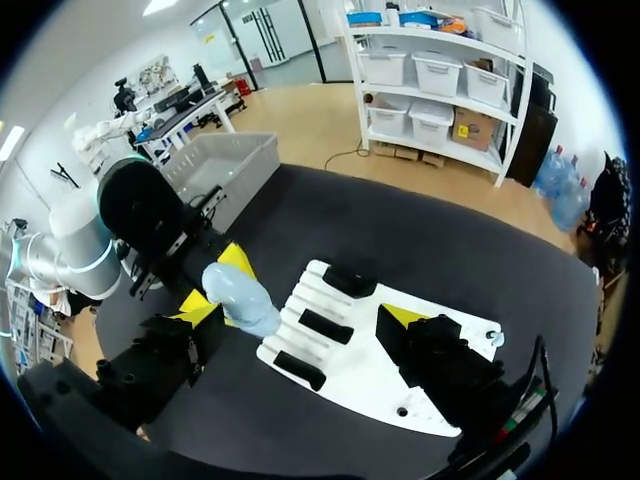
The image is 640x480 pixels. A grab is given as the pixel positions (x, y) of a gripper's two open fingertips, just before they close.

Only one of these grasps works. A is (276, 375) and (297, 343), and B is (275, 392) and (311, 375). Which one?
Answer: A

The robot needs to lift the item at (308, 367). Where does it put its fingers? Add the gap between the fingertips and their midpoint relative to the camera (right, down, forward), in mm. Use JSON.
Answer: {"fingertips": [[294, 383], [312, 355]], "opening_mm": 43, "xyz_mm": [-5, 159, 210]}

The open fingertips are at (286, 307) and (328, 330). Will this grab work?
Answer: No

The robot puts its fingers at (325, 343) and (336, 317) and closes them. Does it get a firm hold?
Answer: Yes

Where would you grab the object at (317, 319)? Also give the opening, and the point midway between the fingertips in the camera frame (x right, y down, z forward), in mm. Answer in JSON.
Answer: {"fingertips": [[319, 343], [335, 313]], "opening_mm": 42, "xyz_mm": [24, 113, 233]}

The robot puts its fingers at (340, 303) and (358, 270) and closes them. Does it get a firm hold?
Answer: Yes

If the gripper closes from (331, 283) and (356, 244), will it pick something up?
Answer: No

